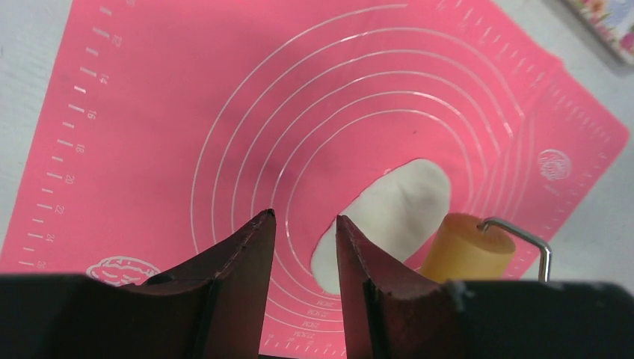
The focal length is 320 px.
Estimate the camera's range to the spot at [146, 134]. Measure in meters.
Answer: 0.171 m
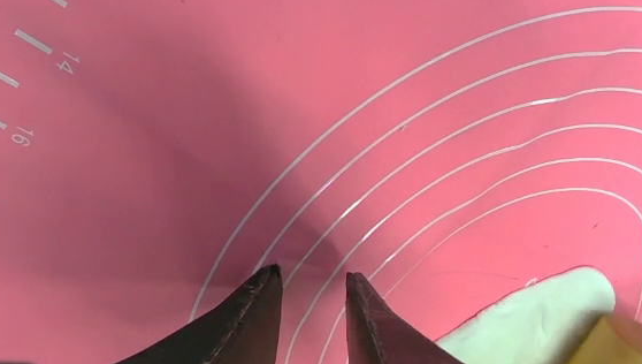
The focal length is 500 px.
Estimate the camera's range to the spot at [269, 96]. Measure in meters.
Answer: 0.122 m
